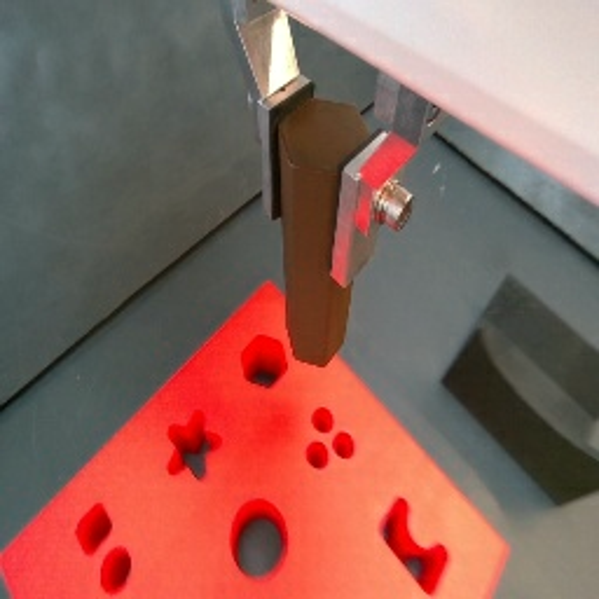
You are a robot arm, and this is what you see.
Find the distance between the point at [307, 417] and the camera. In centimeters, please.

26.8

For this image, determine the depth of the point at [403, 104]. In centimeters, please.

10.0

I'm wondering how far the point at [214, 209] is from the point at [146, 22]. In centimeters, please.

14.2

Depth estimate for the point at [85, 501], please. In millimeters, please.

234

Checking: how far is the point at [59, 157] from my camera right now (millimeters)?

308

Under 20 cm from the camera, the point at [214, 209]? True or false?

False.

